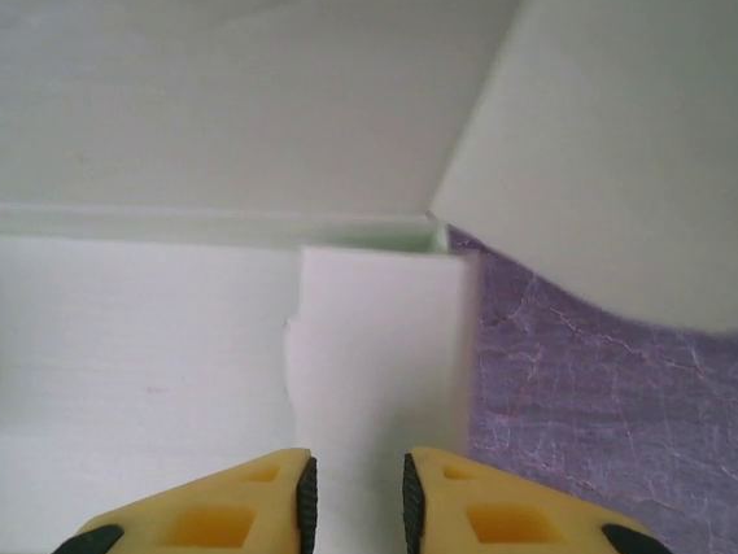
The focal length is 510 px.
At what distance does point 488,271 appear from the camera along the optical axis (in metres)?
0.286

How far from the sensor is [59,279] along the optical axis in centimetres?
13.0

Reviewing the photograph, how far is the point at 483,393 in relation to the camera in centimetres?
26.8

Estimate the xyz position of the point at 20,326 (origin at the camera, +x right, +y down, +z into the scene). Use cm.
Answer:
(-9.2, 1.3, 13.1)

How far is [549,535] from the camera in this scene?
2.53 inches

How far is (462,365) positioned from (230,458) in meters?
0.071

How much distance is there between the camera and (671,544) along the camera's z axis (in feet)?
0.729

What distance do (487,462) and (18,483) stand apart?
202mm

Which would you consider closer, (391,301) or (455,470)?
(455,470)

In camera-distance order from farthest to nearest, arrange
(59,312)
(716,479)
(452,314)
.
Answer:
(716,479) → (59,312) → (452,314)

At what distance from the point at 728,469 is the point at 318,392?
210 mm

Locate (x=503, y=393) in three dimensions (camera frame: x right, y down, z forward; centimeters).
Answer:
(7.0, 6.1, 26.4)

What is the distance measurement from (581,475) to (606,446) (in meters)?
0.018

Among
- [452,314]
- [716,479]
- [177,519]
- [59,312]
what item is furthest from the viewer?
[716,479]

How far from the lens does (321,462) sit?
0.111 m

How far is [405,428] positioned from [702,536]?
196 mm

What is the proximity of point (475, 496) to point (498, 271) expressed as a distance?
224mm

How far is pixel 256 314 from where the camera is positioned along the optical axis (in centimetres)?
13.2

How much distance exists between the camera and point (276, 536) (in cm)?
6.0

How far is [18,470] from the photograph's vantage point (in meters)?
0.132

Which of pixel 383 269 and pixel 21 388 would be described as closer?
pixel 383 269

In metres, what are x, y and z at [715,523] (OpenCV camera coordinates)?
(0.149, 0.106, 0.219)

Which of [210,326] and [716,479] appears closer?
[210,326]
